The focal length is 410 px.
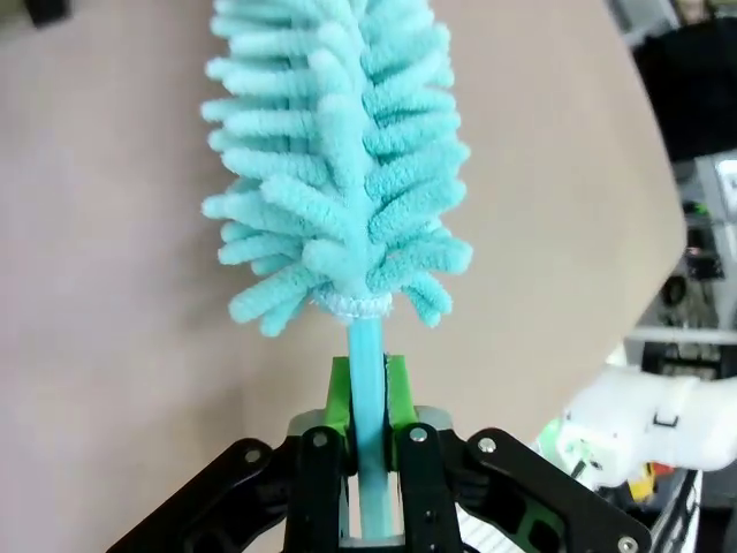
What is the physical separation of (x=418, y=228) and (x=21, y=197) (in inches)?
5.96

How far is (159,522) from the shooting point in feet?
0.24

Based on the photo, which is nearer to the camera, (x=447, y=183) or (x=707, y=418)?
(x=447, y=183)

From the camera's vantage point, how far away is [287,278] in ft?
0.34

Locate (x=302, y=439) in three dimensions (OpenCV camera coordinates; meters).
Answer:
(-0.019, 0.037, 0.101)

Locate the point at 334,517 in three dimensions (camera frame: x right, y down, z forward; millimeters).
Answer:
(-9, 46, 78)

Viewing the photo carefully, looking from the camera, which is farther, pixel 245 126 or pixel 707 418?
pixel 707 418

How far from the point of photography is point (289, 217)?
0.336ft

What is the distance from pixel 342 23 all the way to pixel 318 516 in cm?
11.7

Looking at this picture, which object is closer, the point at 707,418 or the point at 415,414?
the point at 415,414

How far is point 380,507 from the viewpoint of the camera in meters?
0.12

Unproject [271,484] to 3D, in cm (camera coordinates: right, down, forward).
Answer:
(-2.6, 4.7, 9.3)

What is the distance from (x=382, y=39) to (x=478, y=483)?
0.385 feet

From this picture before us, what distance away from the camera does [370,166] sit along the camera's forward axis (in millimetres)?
103

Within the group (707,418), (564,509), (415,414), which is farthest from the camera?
(707,418)

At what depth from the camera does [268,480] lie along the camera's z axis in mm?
93

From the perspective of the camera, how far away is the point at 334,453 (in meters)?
0.10

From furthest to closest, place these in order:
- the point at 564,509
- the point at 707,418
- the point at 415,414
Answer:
the point at 707,418 → the point at 415,414 → the point at 564,509

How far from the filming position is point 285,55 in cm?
9.6

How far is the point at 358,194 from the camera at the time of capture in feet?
0.33

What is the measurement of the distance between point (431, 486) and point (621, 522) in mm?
44

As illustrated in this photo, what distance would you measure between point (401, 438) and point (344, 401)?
2.5cm
